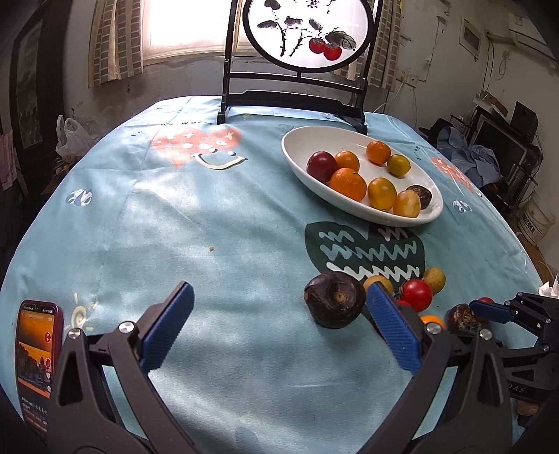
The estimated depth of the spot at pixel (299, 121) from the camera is 45.8cm.
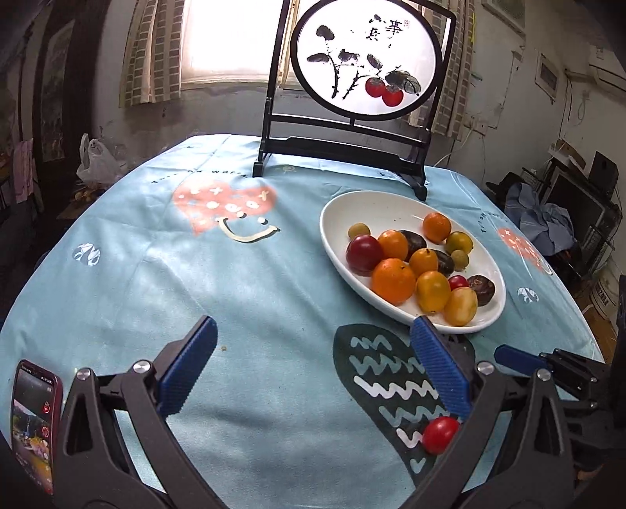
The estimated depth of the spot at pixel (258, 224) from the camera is 29.9cm.
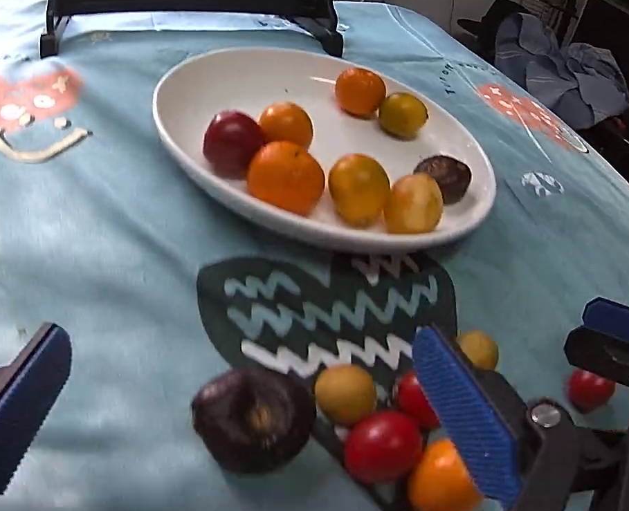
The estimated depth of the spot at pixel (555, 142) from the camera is 44.0cm.
